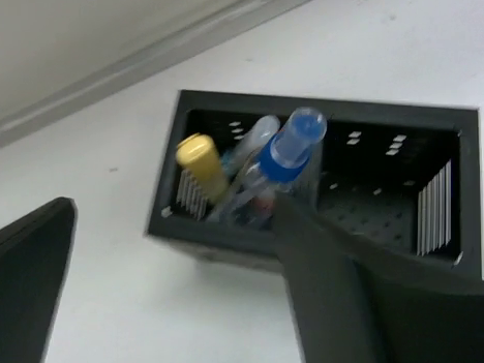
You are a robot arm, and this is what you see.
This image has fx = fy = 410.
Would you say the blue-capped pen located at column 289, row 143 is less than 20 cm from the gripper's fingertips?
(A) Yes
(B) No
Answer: A
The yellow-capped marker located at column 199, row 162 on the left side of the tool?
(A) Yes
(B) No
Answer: B
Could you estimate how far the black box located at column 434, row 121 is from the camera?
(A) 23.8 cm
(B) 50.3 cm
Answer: A
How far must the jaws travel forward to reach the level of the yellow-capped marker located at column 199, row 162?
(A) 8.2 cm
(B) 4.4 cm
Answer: A
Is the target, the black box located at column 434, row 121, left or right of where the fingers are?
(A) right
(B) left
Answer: A
